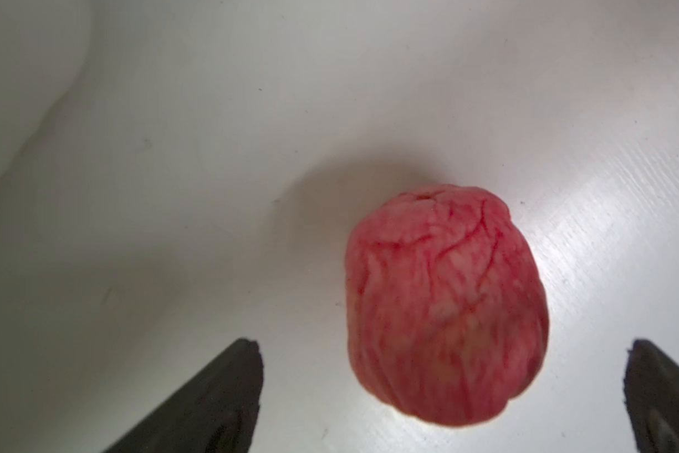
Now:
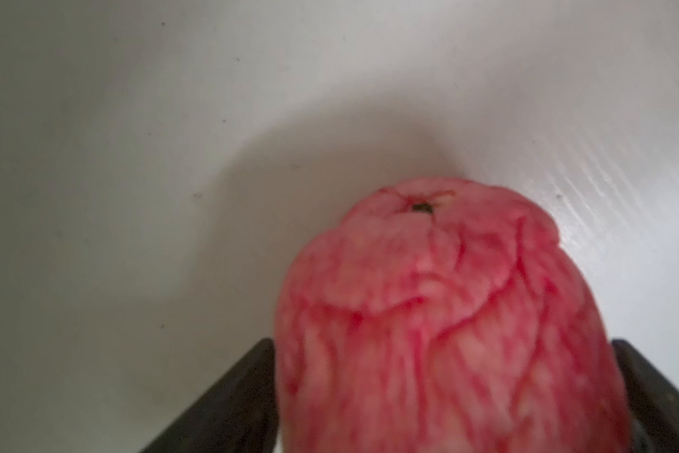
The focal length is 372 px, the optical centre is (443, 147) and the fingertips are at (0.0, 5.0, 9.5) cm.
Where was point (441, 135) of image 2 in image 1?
[440, 160]
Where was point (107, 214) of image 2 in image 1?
[218, 212]
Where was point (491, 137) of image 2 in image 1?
[474, 162]
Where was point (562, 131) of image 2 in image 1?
[522, 157]
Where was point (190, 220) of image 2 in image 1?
[272, 217]
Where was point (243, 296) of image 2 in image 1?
[304, 270]
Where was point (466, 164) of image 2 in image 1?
[457, 178]
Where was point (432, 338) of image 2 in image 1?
[436, 254]
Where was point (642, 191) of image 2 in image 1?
[579, 201]
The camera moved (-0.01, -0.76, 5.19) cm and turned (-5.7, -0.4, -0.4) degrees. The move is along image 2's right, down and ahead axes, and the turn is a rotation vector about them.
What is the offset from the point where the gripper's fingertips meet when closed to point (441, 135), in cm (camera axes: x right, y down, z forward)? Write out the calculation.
Same point in image 1: (440, 160)
Lens distortion: small, but non-square pixels can throw off triangulation
Estimated depth ≈ 10.9 cm
Right of the camera = (x − centre x) × depth / focal length = (441 − 443) × 10.9 / 372 = -0.1 cm
Down from the camera = (y − centre y) × depth / focal length = (135 − 147) × 10.9 / 372 = -0.4 cm
Offset = (right, down, depth) − fingertips = (-0.1, -0.4, 10.9) − (0.0, 5.0, 9.5) = (-0.1, -5.4, 1.4) cm
Would the fingertips close on that exact spot? no
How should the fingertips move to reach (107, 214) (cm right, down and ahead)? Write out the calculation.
Same point in image 1: (218, 212)
Lens distortion: small
With the camera's turn undone = (218, 212) rotated by (5.7, 0.4, 0.4) degrees = (224, 173)
Parallax in x = 224 − 107 = 117 px
Pixels from centre = 224 − 443 = -219 px
Depth = (focal length × move right − pixels from centre × move ahead) / parallax = (372 × (-0.01) − (-219) × 5.19) / 117 = (-3.72 − (-1136.61)) / 117 = 1132.89 / 117 = 9.7 cm
Right of the camera ≈ -8.8 cm
Down from the camera ≈ 1.6 cm
Offset = (right, down, depth) − fingertips = (-8.8, 1.6, 9.7) − (0.0, 5.0, 9.5) = (-8.8, -3.4, 0.2) cm
Would the fingertips close on that exact spot? no
